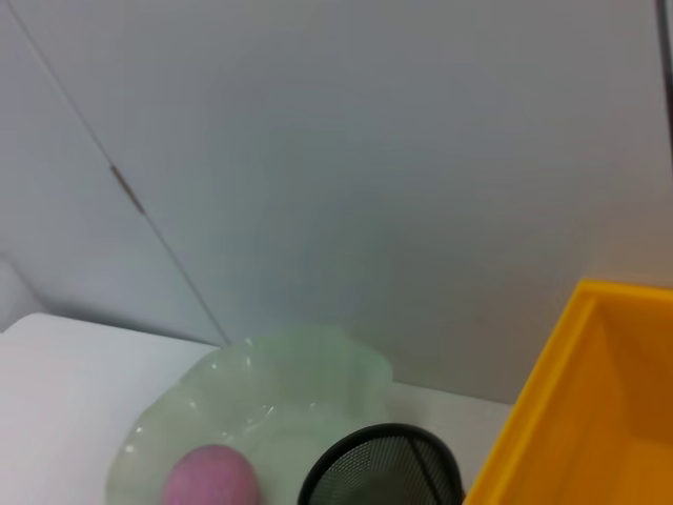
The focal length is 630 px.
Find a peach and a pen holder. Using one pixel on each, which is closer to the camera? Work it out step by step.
Peach: pixel (211, 479), depth ≈ 41.5 cm
Pen holder: pixel (384, 467), depth ≈ 34.6 cm
Comparison: 34.6 < 41.5
Answer: pen holder
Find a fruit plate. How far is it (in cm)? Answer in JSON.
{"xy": [306, 380], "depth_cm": 50.3}
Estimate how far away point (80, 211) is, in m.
0.604
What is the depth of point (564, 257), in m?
0.339
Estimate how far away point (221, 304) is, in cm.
57.2
